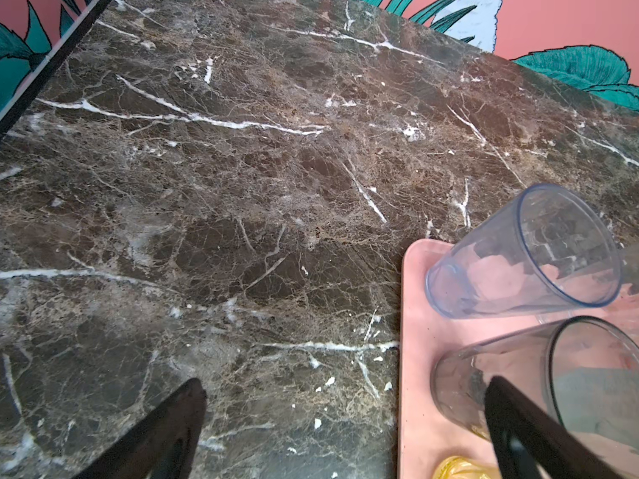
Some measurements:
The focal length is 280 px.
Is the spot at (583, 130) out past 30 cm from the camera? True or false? true
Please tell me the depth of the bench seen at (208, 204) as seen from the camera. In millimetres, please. approximately 292 mm
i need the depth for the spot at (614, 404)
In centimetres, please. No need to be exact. approximately 17 cm
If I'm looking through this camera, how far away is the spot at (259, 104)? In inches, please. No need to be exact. approximately 14 in
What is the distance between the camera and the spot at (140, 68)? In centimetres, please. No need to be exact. approximately 33 cm
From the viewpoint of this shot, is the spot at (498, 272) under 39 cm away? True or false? true
